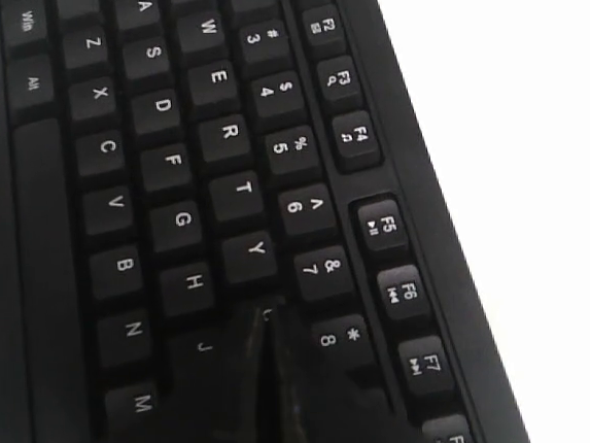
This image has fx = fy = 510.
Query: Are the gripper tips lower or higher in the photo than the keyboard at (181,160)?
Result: lower
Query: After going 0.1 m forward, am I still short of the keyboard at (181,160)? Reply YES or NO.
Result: NO
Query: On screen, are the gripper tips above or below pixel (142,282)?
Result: below
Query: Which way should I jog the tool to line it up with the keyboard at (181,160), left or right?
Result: left
